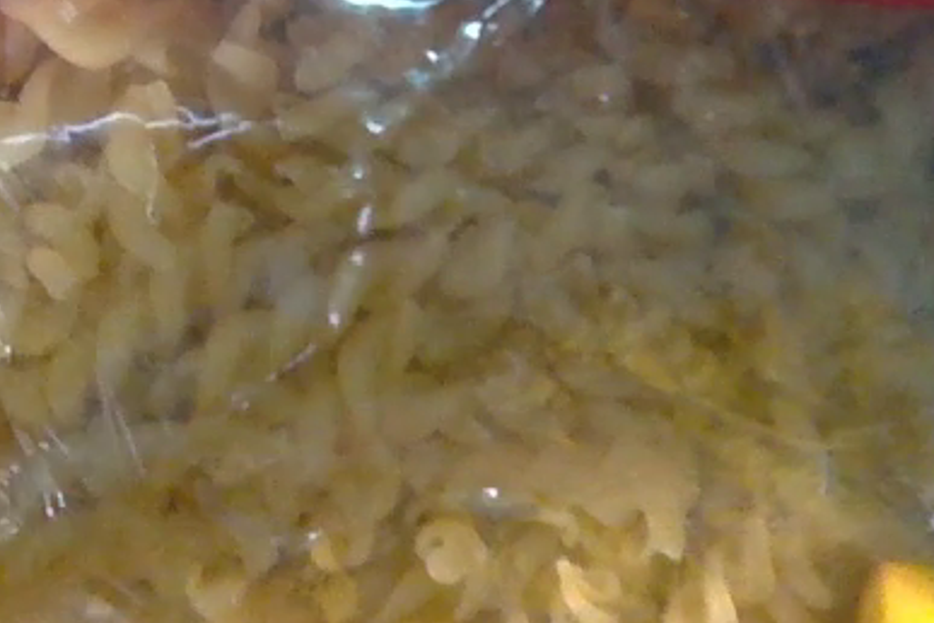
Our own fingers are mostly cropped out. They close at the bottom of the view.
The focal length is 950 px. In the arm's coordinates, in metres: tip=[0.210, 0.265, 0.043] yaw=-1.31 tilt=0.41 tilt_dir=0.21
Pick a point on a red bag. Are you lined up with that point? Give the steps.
Red bag: pixel (368, 402)
Where the gripper would land: (384, 616)
Error right in the image ≈ -0.001 m
Error up in the image ≈ 0.023 m
Image right, in the arm's axes = (cos(yaw), sin(yaw)) = (cos(-1.31), sin(-1.31)) = (0.258, -0.966)
Image up, in the arm's axes = (-sin(yaw), cos(yaw)) = (0.966, 0.258)
Move = error right × image right + error up × image up = -0.001 × (0.258, -0.966) + 0.023 × (0.966, 0.258) = (0.022, 0.007) m
New position = tip + move = (0.210, 0.265) + (0.022, 0.007) = (0.232, 0.272) m
Distance to move = √(0.022² + 0.007²) = 0.023 m
Lined up (within 0.02 m)? 0.023 ≥ 0.02, so no
